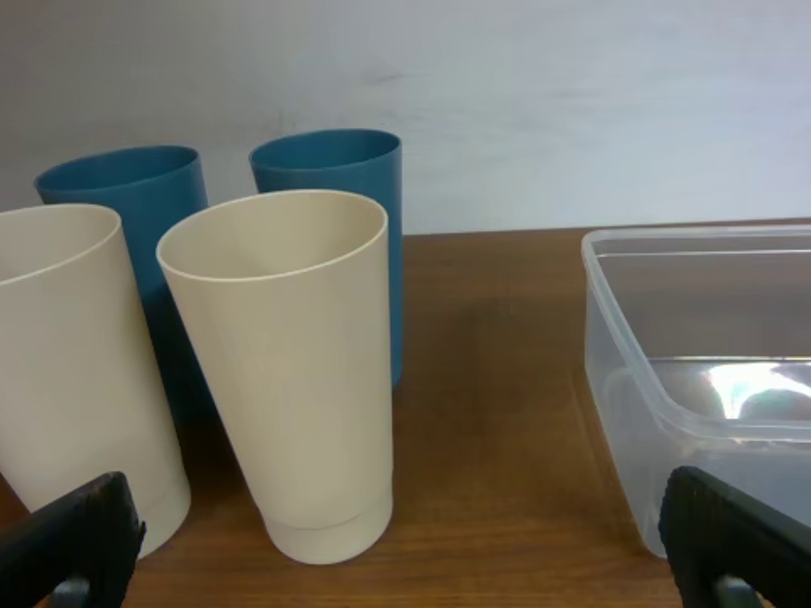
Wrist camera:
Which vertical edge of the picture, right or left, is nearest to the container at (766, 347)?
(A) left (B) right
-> B
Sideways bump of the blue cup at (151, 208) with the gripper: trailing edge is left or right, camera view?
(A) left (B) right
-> B
